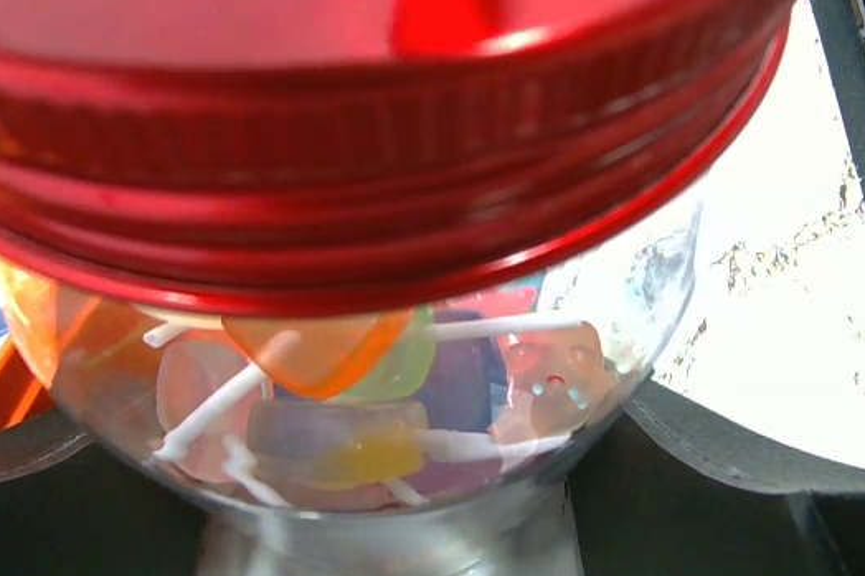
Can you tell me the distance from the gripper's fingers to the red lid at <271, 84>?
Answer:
That's about 0.113 meters.
